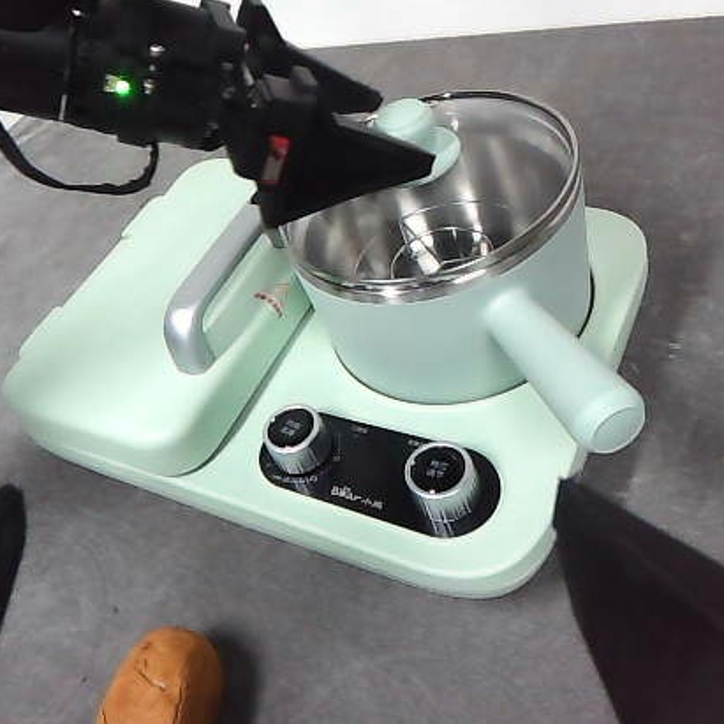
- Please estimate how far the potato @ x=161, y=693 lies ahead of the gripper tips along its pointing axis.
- Roughly 7.1 in
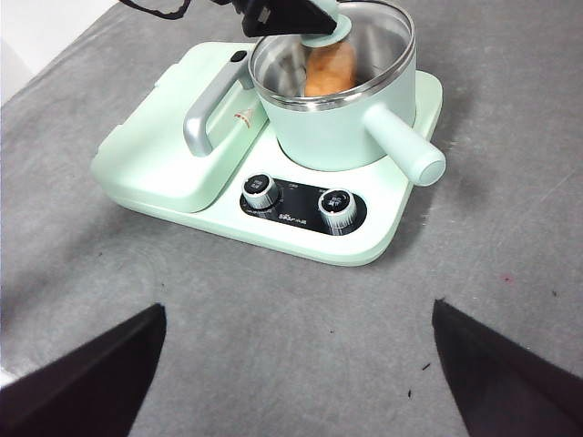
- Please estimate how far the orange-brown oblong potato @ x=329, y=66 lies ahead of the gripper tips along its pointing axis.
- Roughly 11.8 in
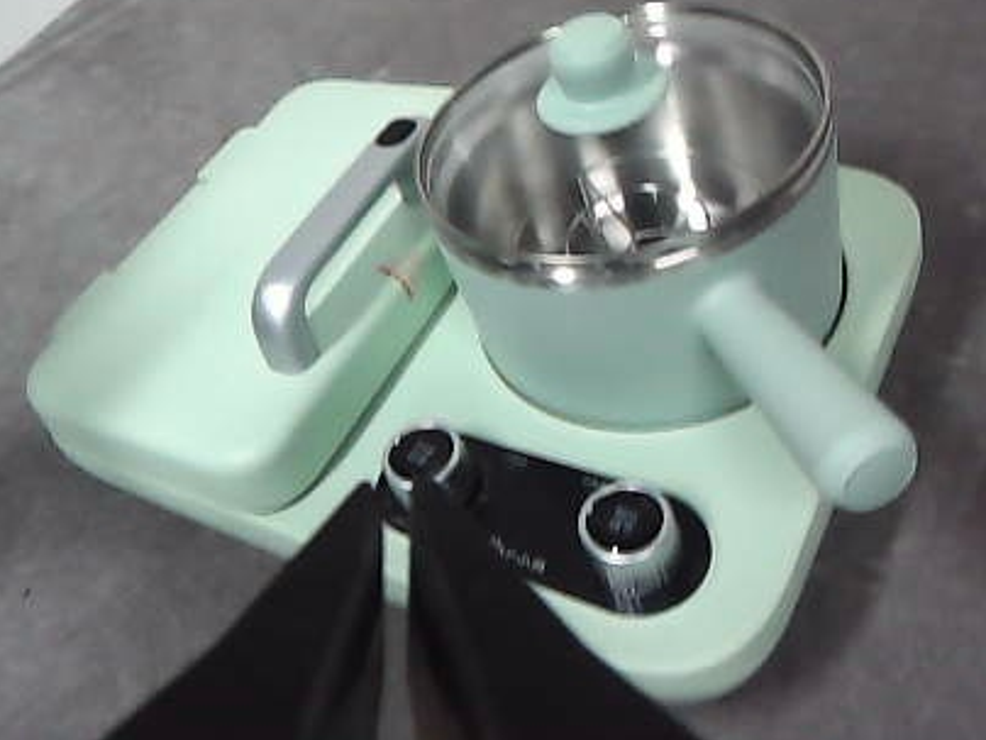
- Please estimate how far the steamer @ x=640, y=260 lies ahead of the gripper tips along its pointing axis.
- Roughly 9.4 in
